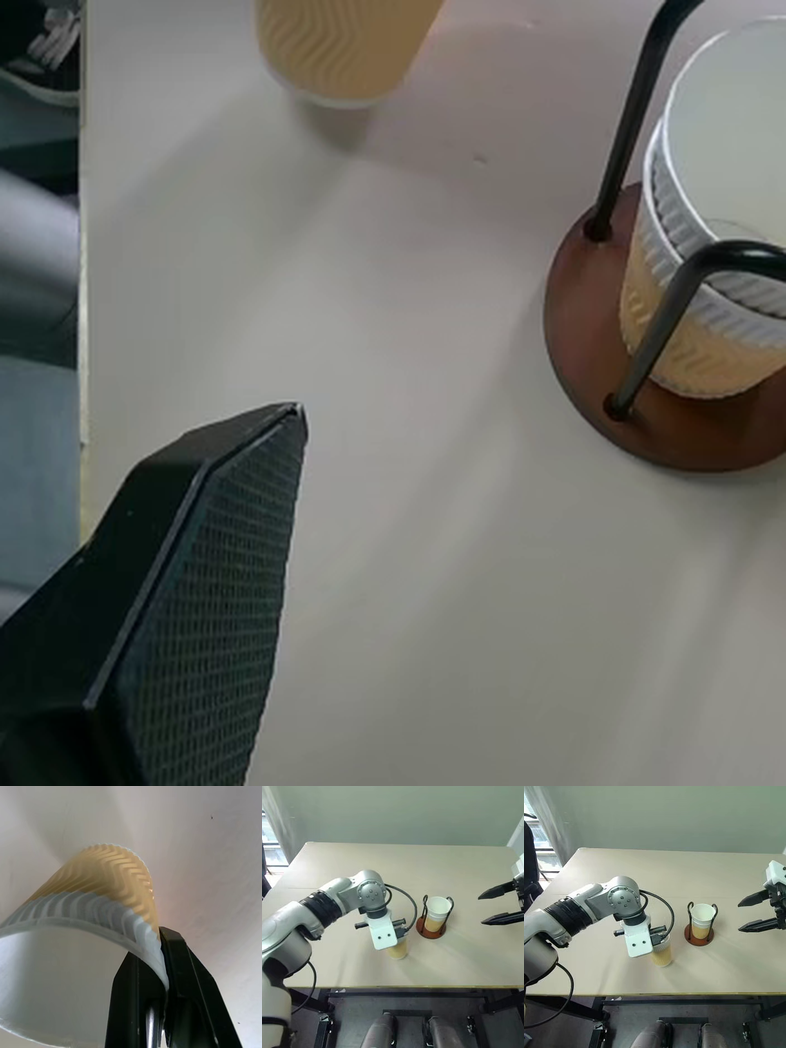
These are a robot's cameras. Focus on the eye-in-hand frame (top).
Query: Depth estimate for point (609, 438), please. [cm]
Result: 28.2
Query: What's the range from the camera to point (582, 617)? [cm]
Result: 27.1
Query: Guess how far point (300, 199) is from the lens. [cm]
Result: 31.7
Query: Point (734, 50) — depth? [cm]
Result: 20.2
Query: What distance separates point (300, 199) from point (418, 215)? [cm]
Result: 4.2
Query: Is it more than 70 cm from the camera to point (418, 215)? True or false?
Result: false
